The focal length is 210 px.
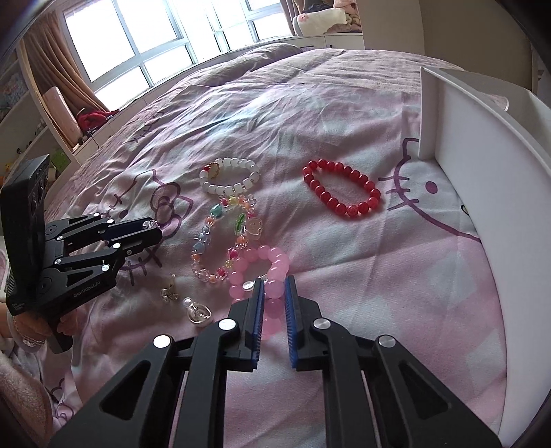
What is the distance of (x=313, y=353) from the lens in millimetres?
65

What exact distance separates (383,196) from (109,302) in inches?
11.58

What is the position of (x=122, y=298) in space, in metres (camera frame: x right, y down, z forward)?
(-0.159, 0.072, 0.169)

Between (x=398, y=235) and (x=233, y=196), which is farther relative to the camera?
(x=233, y=196)

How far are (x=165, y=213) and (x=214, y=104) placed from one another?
0.838 ft

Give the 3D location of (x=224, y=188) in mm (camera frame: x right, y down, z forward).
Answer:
(-54, -44, 219)

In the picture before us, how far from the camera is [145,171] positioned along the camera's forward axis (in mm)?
268

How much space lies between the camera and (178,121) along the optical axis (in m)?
0.345

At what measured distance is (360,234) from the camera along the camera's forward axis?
0.507ft

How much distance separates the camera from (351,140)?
0.207 metres

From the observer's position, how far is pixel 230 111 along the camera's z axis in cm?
32.1

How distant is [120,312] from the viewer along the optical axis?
16.2 cm

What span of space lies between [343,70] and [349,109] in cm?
26.7

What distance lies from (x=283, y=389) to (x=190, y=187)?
0.722 ft

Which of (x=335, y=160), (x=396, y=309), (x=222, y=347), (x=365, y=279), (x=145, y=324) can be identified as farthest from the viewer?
(x=335, y=160)

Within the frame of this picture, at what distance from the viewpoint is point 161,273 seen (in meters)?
0.181

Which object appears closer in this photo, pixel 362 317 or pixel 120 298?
pixel 362 317

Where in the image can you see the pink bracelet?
(265, 265)
